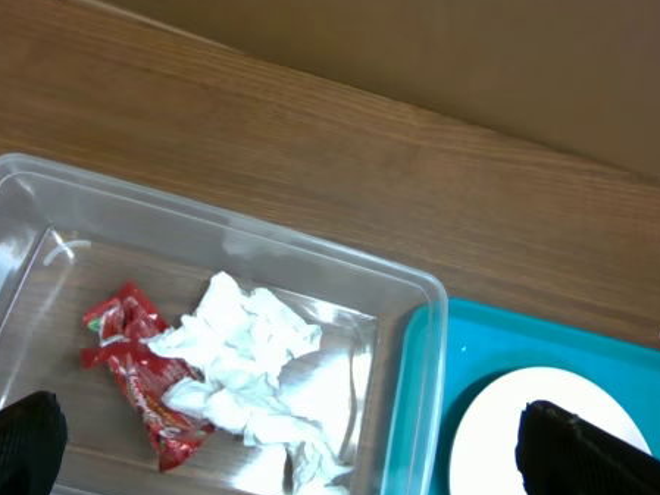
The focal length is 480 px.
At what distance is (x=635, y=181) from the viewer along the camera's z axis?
558mm

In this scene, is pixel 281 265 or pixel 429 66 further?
pixel 429 66

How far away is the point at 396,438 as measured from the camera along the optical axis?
1.247 feet

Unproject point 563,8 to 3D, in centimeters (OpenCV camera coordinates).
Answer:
(18.8, -19.4, 40.0)

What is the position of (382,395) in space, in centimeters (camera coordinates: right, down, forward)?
(4.3, 12.3, 39.7)

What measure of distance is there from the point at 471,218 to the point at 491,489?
24.4cm

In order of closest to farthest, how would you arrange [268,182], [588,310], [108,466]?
1. [108,466]
2. [268,182]
3. [588,310]

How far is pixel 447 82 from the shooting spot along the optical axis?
1.600 ft

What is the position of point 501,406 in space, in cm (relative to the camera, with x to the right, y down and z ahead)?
(14.4, 13.4, 41.3)

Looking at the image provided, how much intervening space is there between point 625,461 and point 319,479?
31.1 centimetres

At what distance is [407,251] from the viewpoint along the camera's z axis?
45.6cm

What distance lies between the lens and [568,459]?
0.270 ft

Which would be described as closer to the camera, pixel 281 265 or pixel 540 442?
pixel 540 442

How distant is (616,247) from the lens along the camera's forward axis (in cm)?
51.9

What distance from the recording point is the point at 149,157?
1.387 feet

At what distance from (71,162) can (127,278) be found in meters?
0.12

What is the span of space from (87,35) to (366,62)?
0.28m

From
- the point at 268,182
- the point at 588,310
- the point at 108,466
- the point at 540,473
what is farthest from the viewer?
the point at 588,310

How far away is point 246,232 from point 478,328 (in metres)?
0.24

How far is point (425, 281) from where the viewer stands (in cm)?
33.9

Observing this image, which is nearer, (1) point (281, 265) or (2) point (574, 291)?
(1) point (281, 265)

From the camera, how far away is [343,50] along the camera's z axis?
473 mm

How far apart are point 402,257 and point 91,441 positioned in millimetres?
299
